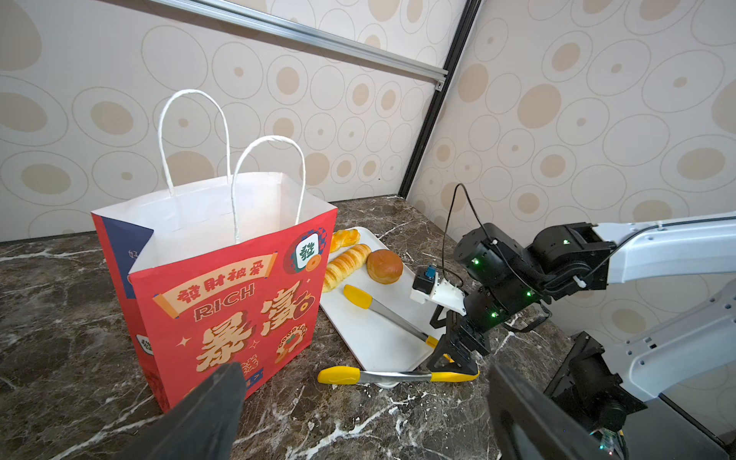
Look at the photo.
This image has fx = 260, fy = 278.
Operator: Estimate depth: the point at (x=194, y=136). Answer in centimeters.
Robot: ~58 cm
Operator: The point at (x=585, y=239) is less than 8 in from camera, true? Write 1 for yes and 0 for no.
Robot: 0
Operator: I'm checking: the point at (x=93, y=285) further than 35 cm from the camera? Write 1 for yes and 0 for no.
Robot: 1
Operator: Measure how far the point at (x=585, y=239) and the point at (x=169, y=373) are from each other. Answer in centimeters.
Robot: ~50 cm
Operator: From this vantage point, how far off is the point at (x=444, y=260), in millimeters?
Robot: ~789 mm
